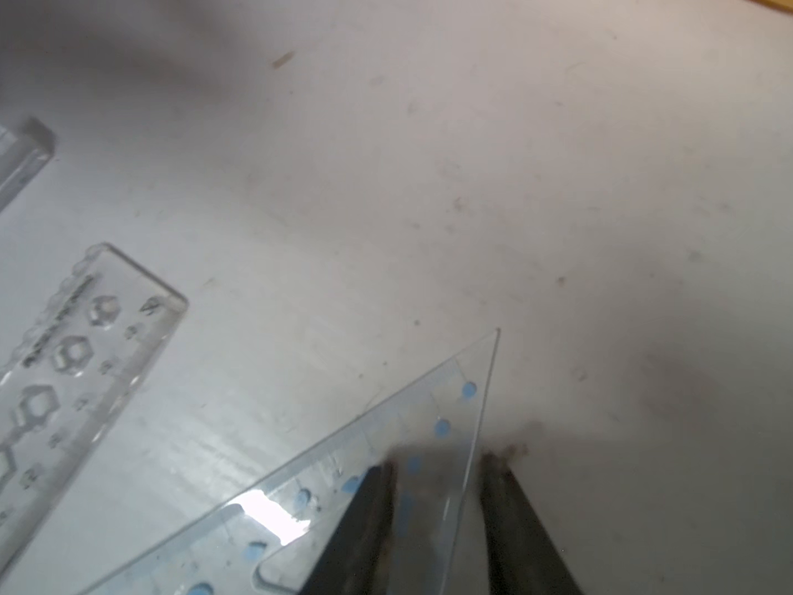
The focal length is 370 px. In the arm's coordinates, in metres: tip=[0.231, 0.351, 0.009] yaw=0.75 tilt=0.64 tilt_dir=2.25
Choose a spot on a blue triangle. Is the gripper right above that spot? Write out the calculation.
Blue triangle: pixel (391, 420)
Where the gripper would land: (436, 483)
Error right in the image: about -0.013 m
Error up in the image: about 0.014 m
Image right, in the arm's axes = (cos(yaw), sin(yaw)) = (cos(0.75), sin(0.75)) = (0.732, 0.682)
Image up, in the arm's axes = (-sin(yaw), cos(yaw)) = (-0.682, 0.732)
Move = error right * image right + error up * image up = -0.013 * (0.732, 0.682) + 0.014 * (-0.682, 0.732) = (-0.019, 0.001) m
New position = tip + move = (0.231, 0.351) + (-0.019, 0.001) = (0.212, 0.352) m
Length of the move = sqrt((-0.019)^2 + 0.001^2) = 0.019 m
Lined up (within 0.02 m)? 0.019 < 0.02, so yes
